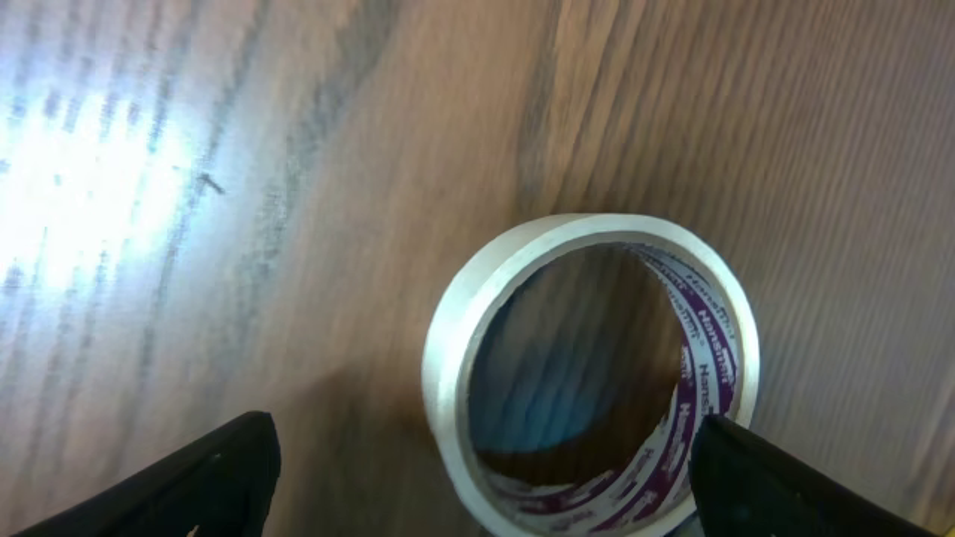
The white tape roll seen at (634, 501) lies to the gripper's right.
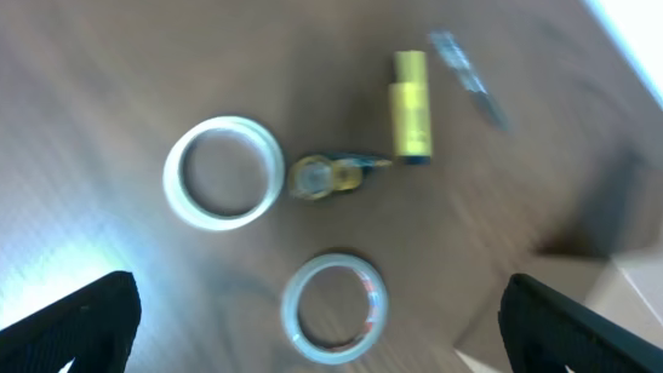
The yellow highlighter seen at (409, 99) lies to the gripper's right.
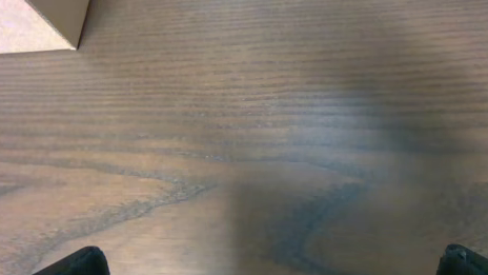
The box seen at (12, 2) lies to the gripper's left.
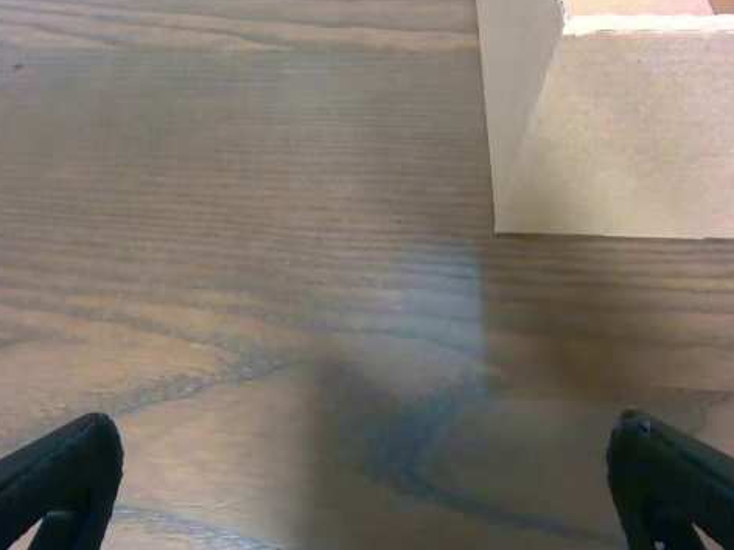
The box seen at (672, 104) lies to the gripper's right.
